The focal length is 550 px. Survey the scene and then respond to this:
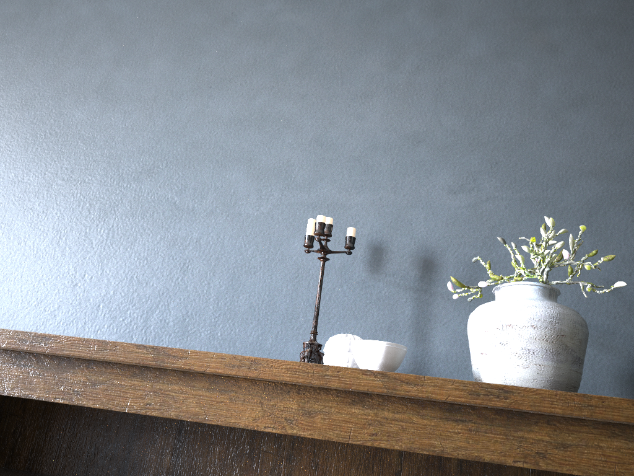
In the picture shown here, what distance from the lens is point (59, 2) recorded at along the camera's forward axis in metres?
2.11

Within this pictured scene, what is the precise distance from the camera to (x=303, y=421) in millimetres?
1042

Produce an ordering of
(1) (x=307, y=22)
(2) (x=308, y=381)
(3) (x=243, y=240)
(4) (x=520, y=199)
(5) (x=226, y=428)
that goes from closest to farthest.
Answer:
1. (2) (x=308, y=381)
2. (5) (x=226, y=428)
3. (4) (x=520, y=199)
4. (3) (x=243, y=240)
5. (1) (x=307, y=22)

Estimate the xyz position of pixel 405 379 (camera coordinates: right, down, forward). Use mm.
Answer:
(161, 239, 993)

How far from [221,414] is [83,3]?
1762 millimetres

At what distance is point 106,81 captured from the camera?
1.95 metres

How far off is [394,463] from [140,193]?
1.12 metres

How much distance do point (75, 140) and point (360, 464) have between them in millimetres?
1400

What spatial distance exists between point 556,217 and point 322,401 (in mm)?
889

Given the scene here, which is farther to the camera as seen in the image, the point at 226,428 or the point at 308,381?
the point at 226,428

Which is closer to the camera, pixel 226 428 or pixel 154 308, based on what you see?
pixel 226 428

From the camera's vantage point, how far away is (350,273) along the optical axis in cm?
157

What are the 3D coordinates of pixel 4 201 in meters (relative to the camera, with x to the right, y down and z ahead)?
(-1.05, -0.15, 1.85)

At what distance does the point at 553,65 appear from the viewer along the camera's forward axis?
1.68 m

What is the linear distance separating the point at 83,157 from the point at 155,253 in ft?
1.52

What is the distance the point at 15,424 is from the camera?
1.54 m

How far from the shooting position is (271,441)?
1.41 m

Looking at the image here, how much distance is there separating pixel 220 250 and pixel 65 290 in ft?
1.65

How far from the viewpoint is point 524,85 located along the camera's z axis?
167 cm

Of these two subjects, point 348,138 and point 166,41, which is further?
point 166,41

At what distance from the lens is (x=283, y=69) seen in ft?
6.03

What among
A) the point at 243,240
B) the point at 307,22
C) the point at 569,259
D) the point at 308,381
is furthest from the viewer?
the point at 307,22

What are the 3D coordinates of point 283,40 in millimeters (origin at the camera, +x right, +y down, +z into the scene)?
(-113, -704, 1877)
